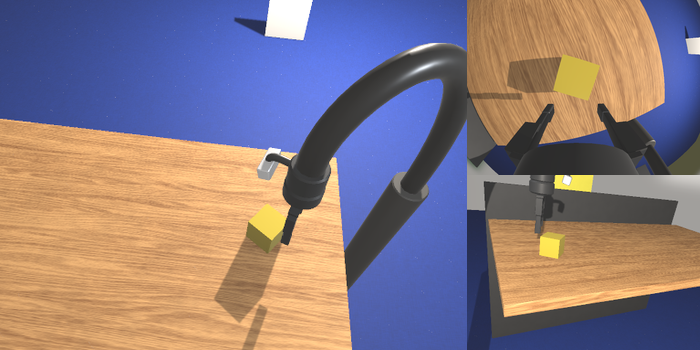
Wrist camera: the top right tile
Along the camera's viewing axis, the block @ (576, 77) is 15.9 cm out.
To face the block @ (576, 77) head-on, the hand should translate 0.1 cm to the right and 4.8 cm up.
